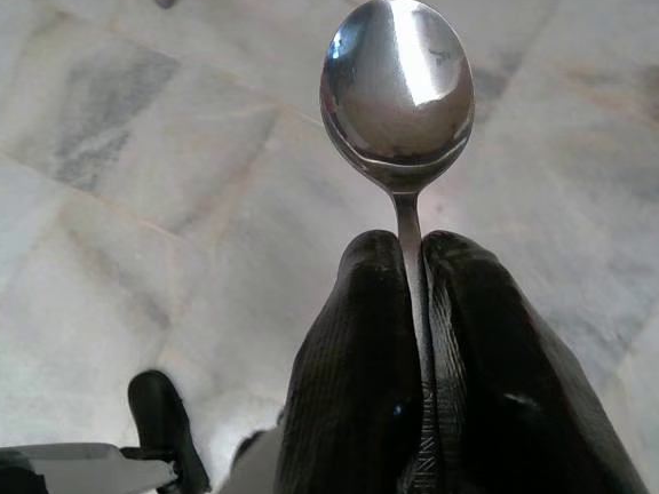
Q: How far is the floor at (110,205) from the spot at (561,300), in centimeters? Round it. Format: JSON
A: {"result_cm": 69}
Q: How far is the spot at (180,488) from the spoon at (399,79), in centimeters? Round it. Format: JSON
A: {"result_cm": 70}
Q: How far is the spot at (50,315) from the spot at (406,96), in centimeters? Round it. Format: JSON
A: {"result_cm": 77}
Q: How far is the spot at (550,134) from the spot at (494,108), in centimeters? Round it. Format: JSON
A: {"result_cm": 9}
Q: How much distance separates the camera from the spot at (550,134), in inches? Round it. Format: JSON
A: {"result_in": 26}
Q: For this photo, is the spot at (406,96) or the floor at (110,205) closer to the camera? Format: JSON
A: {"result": "spot at (406,96)"}
